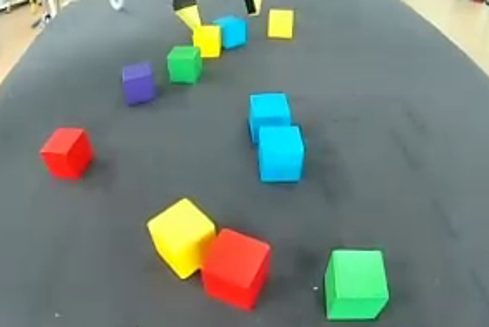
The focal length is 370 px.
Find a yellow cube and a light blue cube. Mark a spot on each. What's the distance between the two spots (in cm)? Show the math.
Yellow cube: at (184, 232), depth: about 20.4 cm
Light blue cube: at (279, 142), depth: about 25.8 cm
Offset in the image plane: about 8.2 cm
Depth offset = 25.8 - 20.4 = 5.4 cm
Straight-line distance = sqrt(offset in the image plane^2 + depth offset^2) = sqrt(8.2^2 + 5.4^2) = 9.8 cm
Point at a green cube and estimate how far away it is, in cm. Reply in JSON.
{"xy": [356, 284], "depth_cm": 19.0}
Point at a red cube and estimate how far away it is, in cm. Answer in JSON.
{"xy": [68, 151], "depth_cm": 24.8}
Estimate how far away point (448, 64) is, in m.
0.43
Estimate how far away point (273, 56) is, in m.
0.41
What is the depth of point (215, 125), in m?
0.32
